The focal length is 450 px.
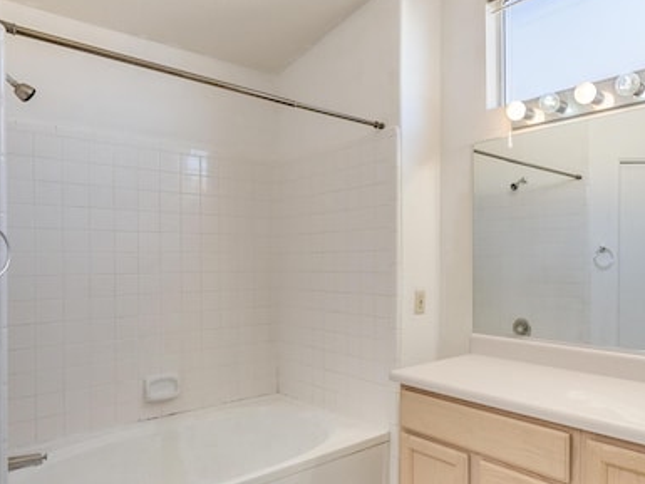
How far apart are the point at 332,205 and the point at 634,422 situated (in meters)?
1.77

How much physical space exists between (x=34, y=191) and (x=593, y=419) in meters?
2.46

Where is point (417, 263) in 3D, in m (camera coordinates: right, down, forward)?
(0.47, 0.11, 2.11)

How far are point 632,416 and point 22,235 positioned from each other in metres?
2.52

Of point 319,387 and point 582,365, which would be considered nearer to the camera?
point 582,365

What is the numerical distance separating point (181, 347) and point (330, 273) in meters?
0.92

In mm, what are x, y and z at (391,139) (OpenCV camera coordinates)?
(333, -464, 2111)

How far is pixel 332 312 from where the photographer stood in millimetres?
2443

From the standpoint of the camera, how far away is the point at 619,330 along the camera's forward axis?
146cm

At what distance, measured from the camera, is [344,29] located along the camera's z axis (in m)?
2.47

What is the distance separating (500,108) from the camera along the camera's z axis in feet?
6.43

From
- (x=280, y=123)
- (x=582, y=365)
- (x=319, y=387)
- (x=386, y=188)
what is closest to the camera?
(x=582, y=365)

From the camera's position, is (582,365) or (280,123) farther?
(280,123)

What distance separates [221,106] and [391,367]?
1.82m

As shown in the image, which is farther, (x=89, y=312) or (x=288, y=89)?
(x=288, y=89)

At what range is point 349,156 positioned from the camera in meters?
2.38

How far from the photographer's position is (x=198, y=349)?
268cm

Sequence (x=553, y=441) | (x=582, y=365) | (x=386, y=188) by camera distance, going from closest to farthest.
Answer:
1. (x=553, y=441)
2. (x=582, y=365)
3. (x=386, y=188)

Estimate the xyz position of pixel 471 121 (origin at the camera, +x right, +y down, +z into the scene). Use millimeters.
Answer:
(704, -557, 2071)

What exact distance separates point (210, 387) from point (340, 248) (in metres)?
1.12

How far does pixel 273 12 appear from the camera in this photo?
2403 mm

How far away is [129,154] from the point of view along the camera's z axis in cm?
258

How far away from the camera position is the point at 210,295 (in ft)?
9.02
